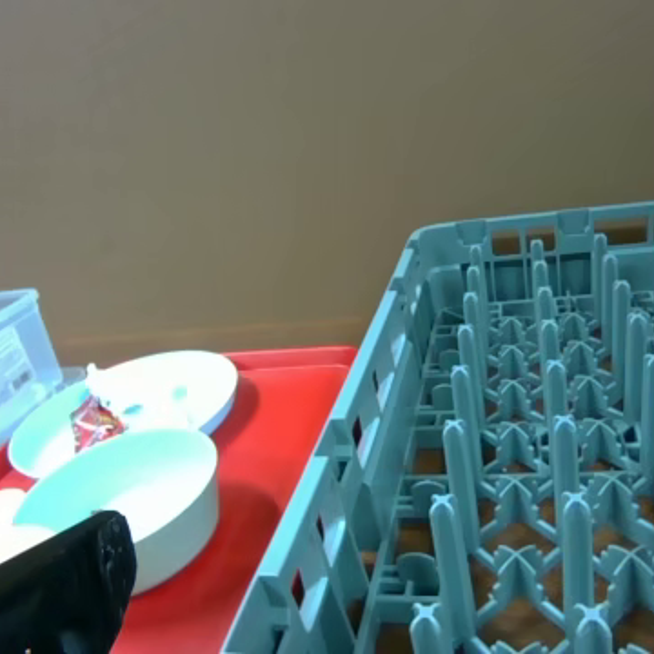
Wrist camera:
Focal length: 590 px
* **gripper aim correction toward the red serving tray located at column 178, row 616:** 12.9 centimetres left, 20.5 centimetres down.
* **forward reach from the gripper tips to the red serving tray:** 15.1 centimetres.
